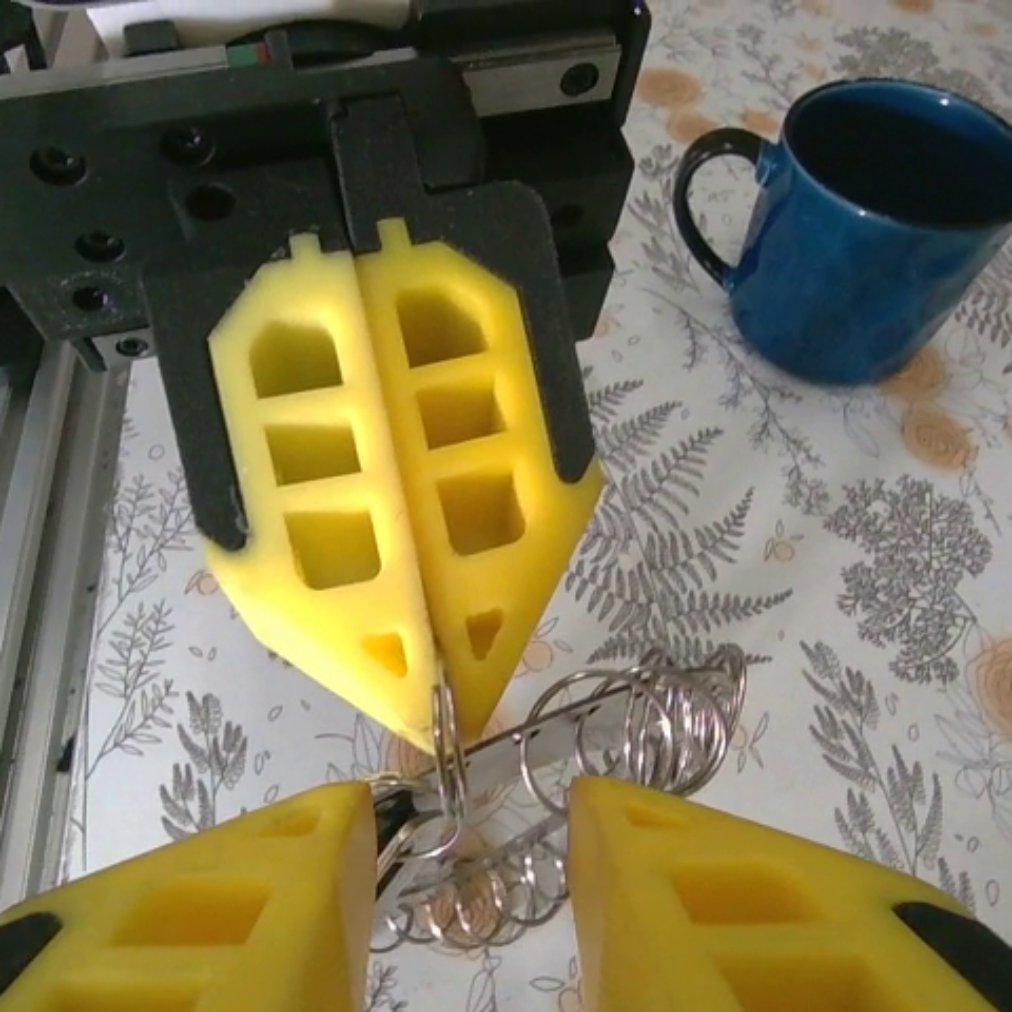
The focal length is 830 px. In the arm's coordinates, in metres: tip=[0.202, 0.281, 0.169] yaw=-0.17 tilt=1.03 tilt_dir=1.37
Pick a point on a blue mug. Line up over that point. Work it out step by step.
Blue mug: pixel (894, 184)
Where the gripper would land: (437, 956)
Error right in the image ≈ 0.182 m
Error up in the image ≈ 0.269 m
Image right, in the arm's axes = (cos(yaw), sin(yaw)) = (cos(-0.17), sin(-0.17)) = (0.986, -0.169)
Image up, in the arm's axes = (-sin(yaw), cos(yaw)) = (0.169, 0.986)
Move = error right × image right + error up × image up = 0.182 × (0.986, -0.169) + 0.269 × (0.169, 0.986) = (0.225, 0.234) m
New position = tip + move = (0.202, 0.281) + (0.225, 0.234) = (0.427, 0.515) m
Length of the move = √(0.225² + 0.234²) = 0.325 m
Lined up to begin with (within 0.02 m)? 0.325 ≥ 0.02, so no
